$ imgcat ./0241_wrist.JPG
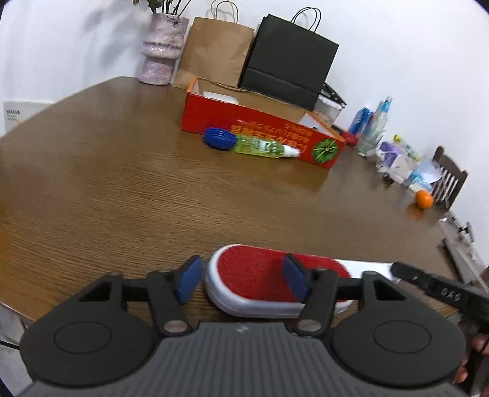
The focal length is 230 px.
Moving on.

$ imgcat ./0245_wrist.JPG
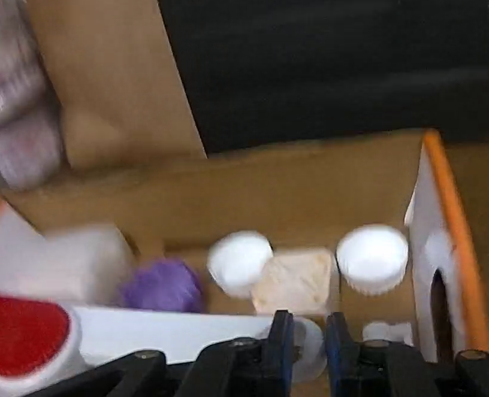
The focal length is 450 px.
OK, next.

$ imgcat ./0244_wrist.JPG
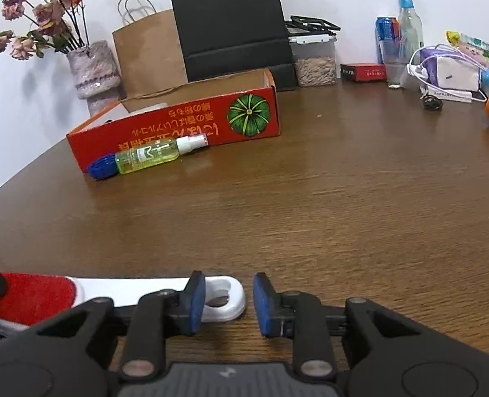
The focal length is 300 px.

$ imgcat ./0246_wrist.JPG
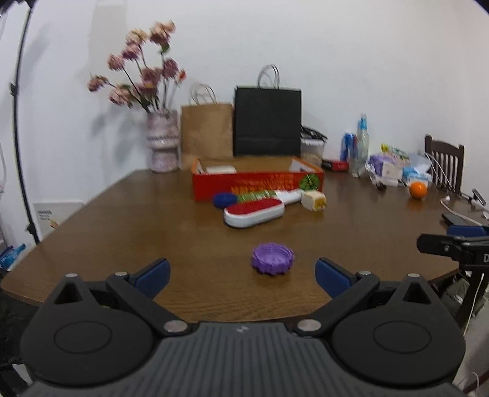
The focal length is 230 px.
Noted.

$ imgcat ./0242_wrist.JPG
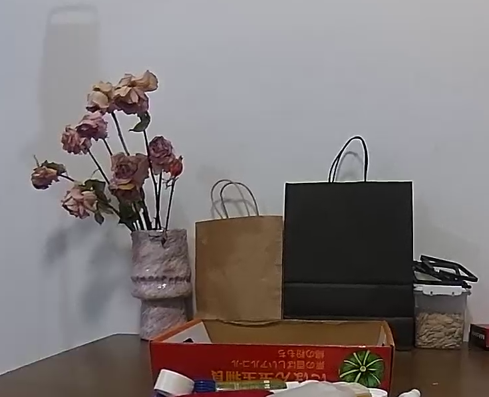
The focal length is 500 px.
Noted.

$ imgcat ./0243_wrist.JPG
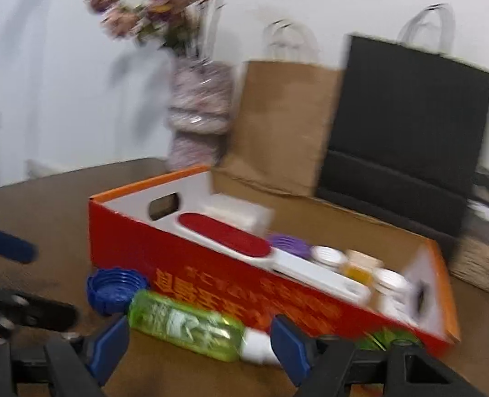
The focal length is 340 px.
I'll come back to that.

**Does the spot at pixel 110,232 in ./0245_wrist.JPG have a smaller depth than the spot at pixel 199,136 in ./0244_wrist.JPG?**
yep

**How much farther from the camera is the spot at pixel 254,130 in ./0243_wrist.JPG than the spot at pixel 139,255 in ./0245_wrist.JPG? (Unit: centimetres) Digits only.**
32.6

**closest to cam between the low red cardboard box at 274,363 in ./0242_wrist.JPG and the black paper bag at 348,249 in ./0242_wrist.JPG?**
low red cardboard box

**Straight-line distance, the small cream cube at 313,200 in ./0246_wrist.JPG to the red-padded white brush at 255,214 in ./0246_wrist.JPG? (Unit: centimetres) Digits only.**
15.2

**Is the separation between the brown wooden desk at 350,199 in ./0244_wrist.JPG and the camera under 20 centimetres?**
nope

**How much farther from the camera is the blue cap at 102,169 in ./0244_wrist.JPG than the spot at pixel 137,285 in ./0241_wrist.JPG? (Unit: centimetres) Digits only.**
30.9

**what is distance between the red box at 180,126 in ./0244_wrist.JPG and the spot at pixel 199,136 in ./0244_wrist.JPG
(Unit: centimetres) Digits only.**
3.3

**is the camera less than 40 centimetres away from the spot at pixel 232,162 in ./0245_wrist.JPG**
yep

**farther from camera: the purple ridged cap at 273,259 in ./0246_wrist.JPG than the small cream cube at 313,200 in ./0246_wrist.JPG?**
nope

